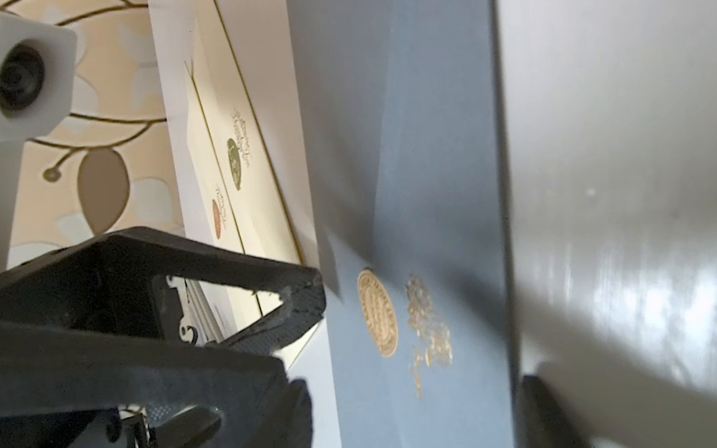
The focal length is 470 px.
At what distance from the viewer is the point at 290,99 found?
7.06 inches

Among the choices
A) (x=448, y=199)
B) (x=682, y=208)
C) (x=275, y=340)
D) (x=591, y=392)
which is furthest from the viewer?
(x=275, y=340)

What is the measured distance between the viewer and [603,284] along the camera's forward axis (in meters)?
0.07

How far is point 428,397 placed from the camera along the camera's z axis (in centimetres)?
13.5

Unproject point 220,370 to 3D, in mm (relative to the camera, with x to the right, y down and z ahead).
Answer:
(-34, 34, 132)

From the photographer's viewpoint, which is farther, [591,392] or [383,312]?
[383,312]

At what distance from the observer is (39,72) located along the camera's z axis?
0.16 m

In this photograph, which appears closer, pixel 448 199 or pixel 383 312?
pixel 448 199

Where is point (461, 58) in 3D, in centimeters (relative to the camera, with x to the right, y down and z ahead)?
(2.0, -3.0, 8.6)

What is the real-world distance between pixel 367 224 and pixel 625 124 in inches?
3.57

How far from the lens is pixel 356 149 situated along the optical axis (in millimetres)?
137

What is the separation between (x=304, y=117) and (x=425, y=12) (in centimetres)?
8.7

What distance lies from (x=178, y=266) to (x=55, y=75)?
0.253ft

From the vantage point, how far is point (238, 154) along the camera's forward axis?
10.76 inches

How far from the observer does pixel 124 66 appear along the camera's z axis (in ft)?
2.07

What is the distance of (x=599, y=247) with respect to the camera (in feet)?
0.24

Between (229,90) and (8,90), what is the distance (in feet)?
0.41

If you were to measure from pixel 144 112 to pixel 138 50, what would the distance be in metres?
0.08

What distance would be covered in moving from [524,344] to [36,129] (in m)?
0.16

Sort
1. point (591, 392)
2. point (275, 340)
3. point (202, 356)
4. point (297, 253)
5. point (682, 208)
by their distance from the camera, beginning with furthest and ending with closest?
point (297, 253)
point (275, 340)
point (202, 356)
point (591, 392)
point (682, 208)

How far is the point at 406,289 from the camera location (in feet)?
0.43

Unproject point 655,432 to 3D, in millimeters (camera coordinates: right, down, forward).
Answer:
(46, 30, 73)

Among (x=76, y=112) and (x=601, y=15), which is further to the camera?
(x=76, y=112)
